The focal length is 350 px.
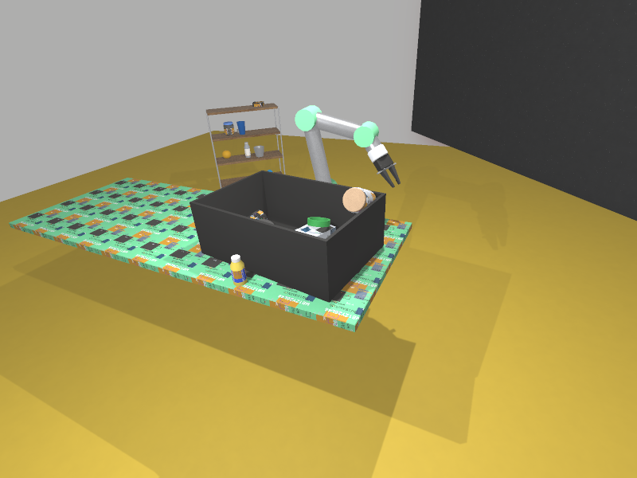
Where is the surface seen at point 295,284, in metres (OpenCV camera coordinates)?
(-0.077, 0.148, 1.159)

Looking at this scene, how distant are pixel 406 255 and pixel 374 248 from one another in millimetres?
1429

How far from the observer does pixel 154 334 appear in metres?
2.059

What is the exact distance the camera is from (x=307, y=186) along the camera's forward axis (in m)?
1.460

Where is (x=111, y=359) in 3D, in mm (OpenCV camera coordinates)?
(-1118, 652, 1910)

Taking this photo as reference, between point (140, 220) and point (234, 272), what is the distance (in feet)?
2.668

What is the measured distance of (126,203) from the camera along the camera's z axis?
1.903 m

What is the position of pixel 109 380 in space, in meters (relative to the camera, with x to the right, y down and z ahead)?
(-1.060, 0.717, 1.790)

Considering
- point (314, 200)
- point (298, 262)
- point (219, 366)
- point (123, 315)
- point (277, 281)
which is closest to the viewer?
point (298, 262)

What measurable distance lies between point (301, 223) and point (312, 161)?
275mm

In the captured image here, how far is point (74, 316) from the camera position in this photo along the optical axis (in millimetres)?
2238

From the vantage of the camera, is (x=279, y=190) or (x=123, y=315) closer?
(x=279, y=190)

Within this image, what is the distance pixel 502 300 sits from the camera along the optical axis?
2168 millimetres

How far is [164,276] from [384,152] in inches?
75.45

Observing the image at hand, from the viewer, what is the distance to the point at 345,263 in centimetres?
113.3

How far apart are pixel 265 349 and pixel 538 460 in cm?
129.1

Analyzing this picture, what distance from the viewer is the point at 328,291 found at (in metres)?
1.082

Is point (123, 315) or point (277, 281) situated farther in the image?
point (123, 315)

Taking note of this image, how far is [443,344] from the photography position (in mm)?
1887

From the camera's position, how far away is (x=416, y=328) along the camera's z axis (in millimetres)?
1999

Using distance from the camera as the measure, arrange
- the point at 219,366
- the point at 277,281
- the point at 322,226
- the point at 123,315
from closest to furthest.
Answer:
1. the point at 277,281
2. the point at 322,226
3. the point at 219,366
4. the point at 123,315

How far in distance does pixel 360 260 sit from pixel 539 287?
1647mm
